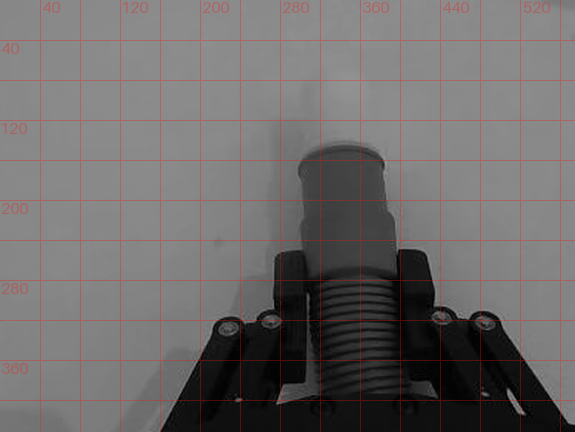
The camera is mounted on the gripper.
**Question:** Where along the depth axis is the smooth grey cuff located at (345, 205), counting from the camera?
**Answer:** The camera is 6.3 inches from the smooth grey cuff located at (345, 205).

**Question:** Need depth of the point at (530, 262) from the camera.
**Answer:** The camera is 6.8 inches from the point at (530, 262).

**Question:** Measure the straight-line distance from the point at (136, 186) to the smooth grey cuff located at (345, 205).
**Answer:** Approximately 3.4 inches.

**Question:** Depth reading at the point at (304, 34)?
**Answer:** About 9.2 inches from the camera.

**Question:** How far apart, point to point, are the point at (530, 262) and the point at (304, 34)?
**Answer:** About 5.0 inches apart.

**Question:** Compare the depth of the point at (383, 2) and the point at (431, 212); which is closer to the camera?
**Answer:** The point at (431, 212), it seems.

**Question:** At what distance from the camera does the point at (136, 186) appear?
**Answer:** 8.3 inches.

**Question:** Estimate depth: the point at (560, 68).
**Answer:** The camera is 8.1 inches from the point at (560, 68).

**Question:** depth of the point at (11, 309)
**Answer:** Close to 7.7 inches.

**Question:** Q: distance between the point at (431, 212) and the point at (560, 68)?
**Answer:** ~3.2 inches

